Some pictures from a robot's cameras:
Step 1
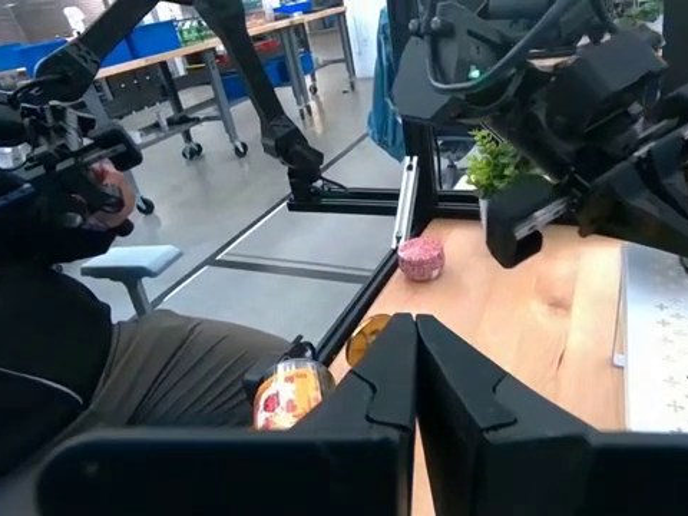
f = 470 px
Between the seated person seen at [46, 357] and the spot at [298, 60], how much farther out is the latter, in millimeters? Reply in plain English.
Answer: 4070 millimeters farther.
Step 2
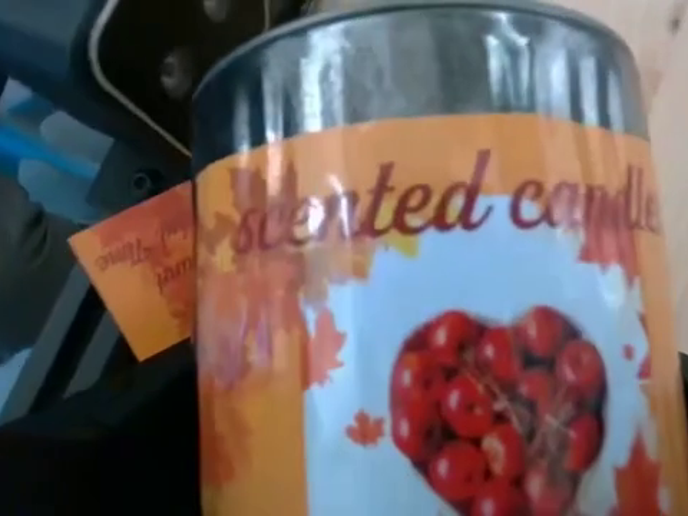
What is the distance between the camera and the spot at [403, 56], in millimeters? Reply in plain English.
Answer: Depth: 60 millimeters.
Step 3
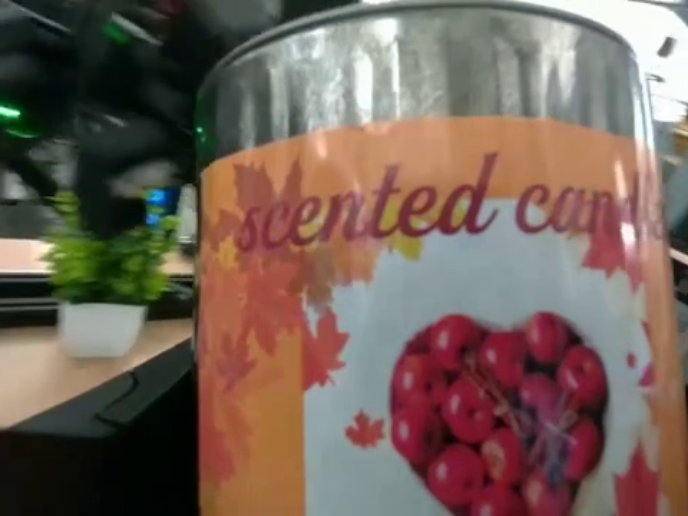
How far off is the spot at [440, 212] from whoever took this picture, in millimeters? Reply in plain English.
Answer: 60 millimeters from the camera.
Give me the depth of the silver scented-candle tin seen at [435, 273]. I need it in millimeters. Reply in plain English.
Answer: Around 60 millimeters.
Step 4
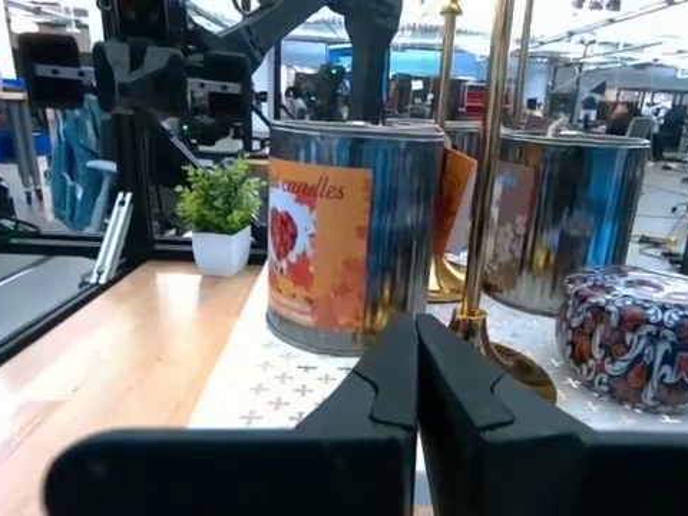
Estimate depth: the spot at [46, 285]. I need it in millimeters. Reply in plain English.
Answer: The depth is 2704 millimeters.
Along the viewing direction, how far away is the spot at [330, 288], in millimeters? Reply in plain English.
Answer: Maybe 183 millimeters.
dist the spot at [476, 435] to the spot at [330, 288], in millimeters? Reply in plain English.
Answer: Looks like 126 millimeters.
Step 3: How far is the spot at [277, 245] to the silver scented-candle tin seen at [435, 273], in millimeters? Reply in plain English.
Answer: Straight line: 22 millimeters.
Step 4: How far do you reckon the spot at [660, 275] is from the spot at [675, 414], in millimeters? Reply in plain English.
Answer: Roughly 52 millimeters in a straight line.
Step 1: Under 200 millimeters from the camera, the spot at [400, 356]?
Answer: yes
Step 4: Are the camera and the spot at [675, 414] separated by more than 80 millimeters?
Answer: yes
